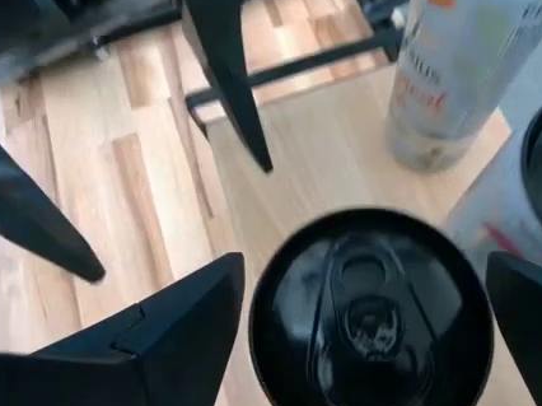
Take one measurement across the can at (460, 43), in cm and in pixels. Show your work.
Actual size ≈ 5.3 cm
Edge pixels: (409, 8), (511, 78)
Apparent size = √((511 - 409)² + (78 - 8)²) = 124 px
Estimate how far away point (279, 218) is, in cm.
26.4
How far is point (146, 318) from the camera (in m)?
0.069
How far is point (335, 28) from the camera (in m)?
0.495
